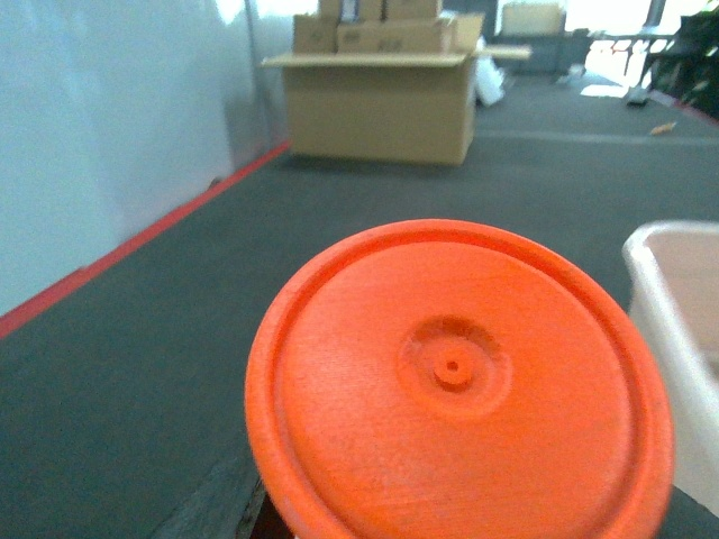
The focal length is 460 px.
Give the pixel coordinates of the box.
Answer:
(674, 292)

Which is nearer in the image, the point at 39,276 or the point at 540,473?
the point at 540,473

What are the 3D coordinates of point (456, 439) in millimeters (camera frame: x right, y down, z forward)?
(12, 22, 62)

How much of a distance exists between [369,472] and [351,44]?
1179 millimetres

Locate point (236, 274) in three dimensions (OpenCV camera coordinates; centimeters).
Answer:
(-19.6, -0.6, 68.5)

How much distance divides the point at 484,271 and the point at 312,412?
0.032 meters

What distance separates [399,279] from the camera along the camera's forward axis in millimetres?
67

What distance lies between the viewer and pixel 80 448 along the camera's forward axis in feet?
1.361

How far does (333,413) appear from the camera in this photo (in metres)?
0.062

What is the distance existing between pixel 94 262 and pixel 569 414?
2.807ft

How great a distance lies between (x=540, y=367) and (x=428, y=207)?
84.2 cm

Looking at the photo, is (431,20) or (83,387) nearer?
(83,387)

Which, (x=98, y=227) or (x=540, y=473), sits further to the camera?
(x=98, y=227)

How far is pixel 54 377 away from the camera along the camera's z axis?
500 mm

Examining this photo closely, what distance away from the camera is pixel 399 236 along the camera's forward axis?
7.0 centimetres

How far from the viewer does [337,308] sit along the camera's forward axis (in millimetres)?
65

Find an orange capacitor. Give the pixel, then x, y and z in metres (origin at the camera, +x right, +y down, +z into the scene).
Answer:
(460,393), at (0.013, 0.016, 0.063)

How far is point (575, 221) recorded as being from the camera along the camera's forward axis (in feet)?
2.680

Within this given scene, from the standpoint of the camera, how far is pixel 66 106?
2.263 feet
